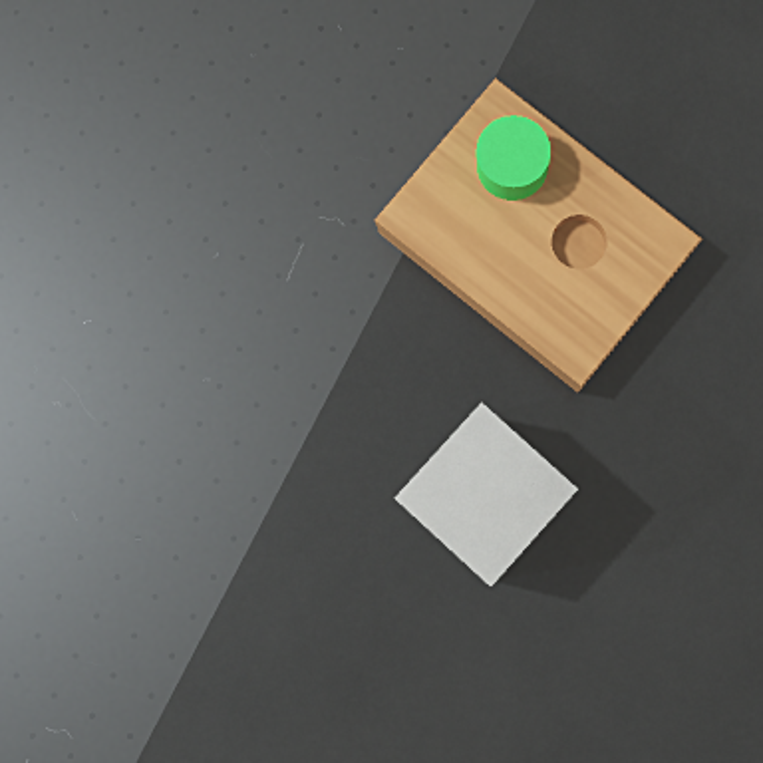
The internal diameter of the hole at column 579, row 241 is 17 mm.
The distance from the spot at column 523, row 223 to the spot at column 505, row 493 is 85 mm.
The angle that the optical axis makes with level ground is 81°.
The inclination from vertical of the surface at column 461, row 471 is 90°.
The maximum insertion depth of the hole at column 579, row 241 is 7 mm.
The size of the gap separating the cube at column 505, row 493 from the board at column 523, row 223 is 24 mm.
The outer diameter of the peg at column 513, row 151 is 22 mm.
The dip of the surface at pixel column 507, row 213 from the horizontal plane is 0°.
